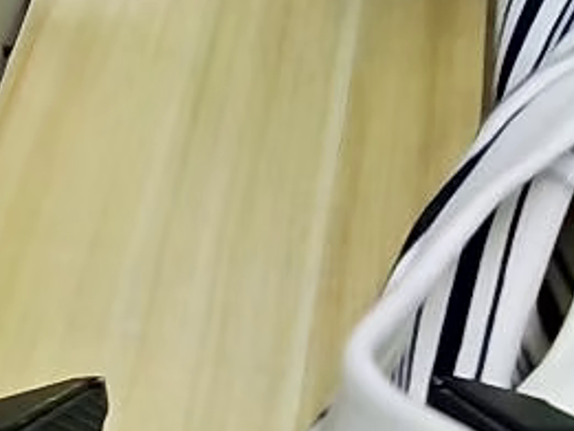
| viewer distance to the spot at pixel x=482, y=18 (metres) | 0.174 |
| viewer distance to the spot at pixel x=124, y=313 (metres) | 0.153 |
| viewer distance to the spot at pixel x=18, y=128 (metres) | 0.196 |
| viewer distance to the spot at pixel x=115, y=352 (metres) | 0.148 |
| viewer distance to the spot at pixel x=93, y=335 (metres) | 0.152 |
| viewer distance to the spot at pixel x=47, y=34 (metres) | 0.214 |
